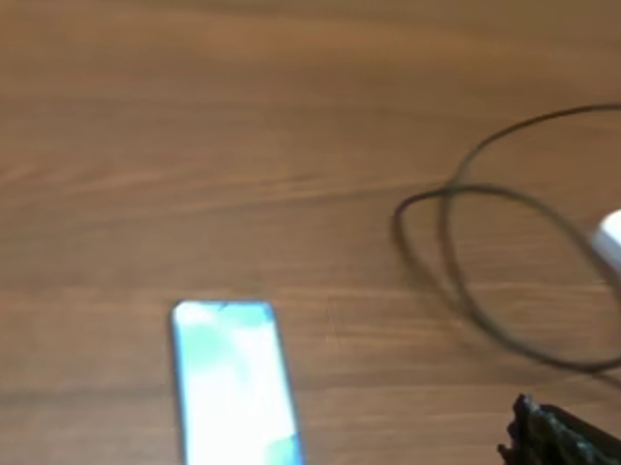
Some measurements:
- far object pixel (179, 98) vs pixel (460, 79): pixel (460, 79)
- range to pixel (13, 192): 49.9 centimetres
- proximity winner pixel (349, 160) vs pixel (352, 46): pixel (349, 160)
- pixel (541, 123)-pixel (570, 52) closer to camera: pixel (541, 123)
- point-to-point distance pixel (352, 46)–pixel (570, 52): 32.4 centimetres
